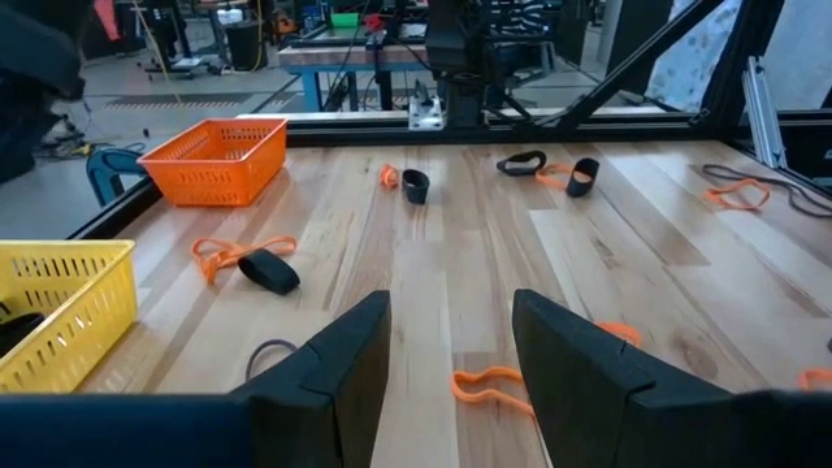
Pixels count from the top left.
So in this frame, is the yellow basket at x=65, y=277 off to the right or the left of the gripper?
left
Against the orange basket at x=212, y=168, is the yellow basket at x=65, y=277 positioned right or left in this shot?
left
To land on the orange basket at x=212, y=168, should the yellow basket at x=65, y=277 move up or down on screen?
up
